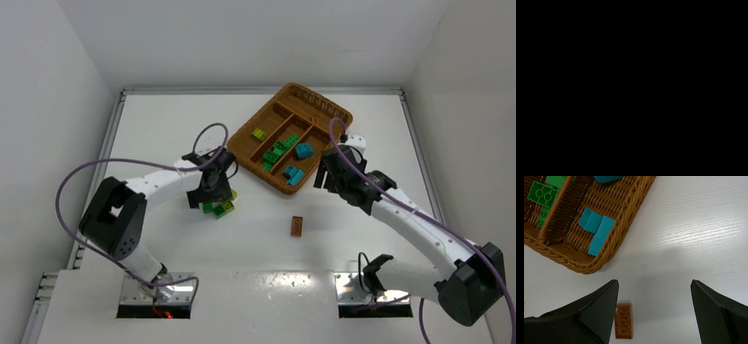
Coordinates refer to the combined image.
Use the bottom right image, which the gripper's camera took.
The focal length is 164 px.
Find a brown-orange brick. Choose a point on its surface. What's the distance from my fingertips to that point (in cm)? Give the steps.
Where the fingertips would meet: at (654, 283), depth ≈ 14.9 cm
Brown-orange brick: at (624, 321), depth ≈ 29.8 cm
Forward = object depth − fingertip depth = 29.8 − 14.9 = 14.9 cm
Right of the fingertips ≈ -5.8 cm
Down from the fingertips ≈ 9.2 cm
Straight-line distance = √(forward² + right² + down²) = √(14.9² + (-5.8)² + 9.2²) = 18.4 cm
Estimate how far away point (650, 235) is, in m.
0.289
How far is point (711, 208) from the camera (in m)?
0.276
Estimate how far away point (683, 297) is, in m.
0.291
